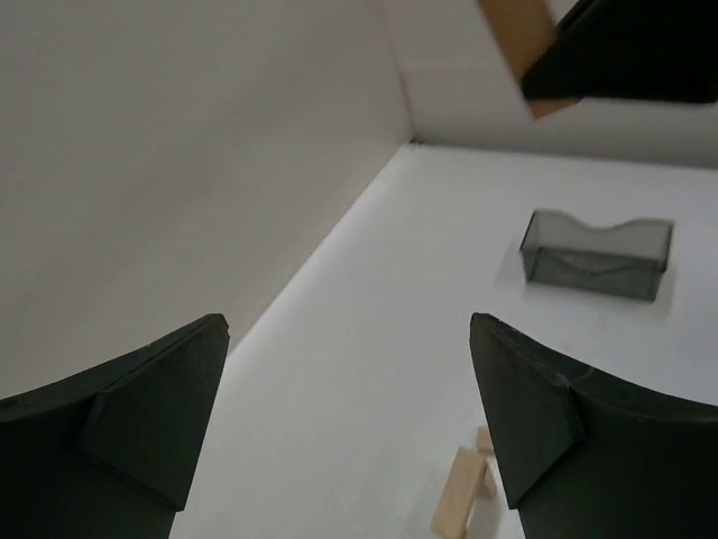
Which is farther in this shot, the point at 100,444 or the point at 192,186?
the point at 192,186

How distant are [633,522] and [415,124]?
93.3cm

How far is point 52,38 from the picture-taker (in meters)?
0.414

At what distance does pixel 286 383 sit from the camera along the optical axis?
2.014 feet

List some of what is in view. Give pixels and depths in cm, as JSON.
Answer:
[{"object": "small grey translucent bin", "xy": [597, 255], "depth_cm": 58.9}, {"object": "plank", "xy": [459, 501], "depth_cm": 37.1}]

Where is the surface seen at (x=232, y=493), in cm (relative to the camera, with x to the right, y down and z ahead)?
(-15.8, 26.6, 53.2)

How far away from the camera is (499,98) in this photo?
774mm

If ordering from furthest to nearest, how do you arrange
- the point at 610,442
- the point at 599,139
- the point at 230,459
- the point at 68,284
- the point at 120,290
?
the point at 599,139 → the point at 230,459 → the point at 120,290 → the point at 68,284 → the point at 610,442

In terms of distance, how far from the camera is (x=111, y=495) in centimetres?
8.3

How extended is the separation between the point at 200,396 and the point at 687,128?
776 millimetres

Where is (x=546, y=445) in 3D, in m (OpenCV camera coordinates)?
(0.036, 0.033, 0.086)

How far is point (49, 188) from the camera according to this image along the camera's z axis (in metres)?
0.441

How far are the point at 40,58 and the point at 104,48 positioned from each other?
0.200 feet

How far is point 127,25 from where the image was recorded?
1.508 ft

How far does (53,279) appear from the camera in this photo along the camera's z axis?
1.520 ft

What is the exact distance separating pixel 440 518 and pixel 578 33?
1.174 ft

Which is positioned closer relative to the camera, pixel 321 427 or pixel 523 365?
pixel 523 365

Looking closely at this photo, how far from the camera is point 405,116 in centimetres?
89.5
